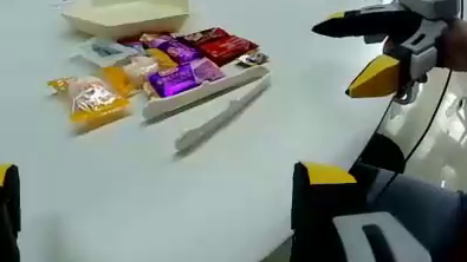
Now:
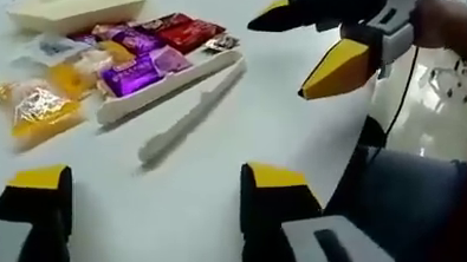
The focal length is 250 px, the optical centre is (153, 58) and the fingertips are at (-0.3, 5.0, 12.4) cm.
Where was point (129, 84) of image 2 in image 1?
[171, 87]
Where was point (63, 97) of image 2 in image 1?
[115, 93]
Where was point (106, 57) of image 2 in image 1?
[153, 63]
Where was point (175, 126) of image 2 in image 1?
[207, 125]
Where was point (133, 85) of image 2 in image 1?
[174, 89]
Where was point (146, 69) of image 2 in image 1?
[186, 76]
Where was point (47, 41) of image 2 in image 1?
[99, 44]
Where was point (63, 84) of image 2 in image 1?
[115, 83]
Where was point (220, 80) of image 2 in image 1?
[247, 91]
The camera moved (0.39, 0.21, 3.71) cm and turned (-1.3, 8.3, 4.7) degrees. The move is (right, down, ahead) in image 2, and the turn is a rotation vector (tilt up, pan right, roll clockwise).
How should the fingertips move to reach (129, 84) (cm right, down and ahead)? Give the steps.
Match in image 1: (171, 87)
Lens distortion: small
Corrected for the turn = (171, 87) rotated by (1.3, -8.3, -4.7) degrees = (137, 81)
Shift in x = 137 - 129 = 8 px, too small to triangulate
Estimated depth ≈ 18.5 cm
Right of the camera = (x - centre x) × depth / focal length = (129 - 153) × 18.5 / 250 = -1.8 cm
Down from the camera = (y - centre y) × depth / focal length = (84 - 58) × 18.5 / 250 = 1.9 cm
From the fingertips = (right, down, depth) - fingertips = (-1.8, 1.9, 18.5) - (-0.3, 5.0, 12.4) = (-1.5, -3.1, 6.1) cm
If I closed now, would that point be between the fingertips? no
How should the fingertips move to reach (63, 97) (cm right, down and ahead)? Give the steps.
Match in image 1: (115, 93)
Lens distortion: too large to triangulate
Estimated depth ≈ 17.6 cm
Right of the camera ≈ -6.7 cm
Down from the camera ≈ 2.9 cm
From the fingertips = (right, down, depth) - fingertips = (-6.7, 2.9, 17.6) - (-0.3, 5.0, 12.4) = (-6.4, -2.1, 5.2) cm
If I closed now, would that point be between the fingertips? no
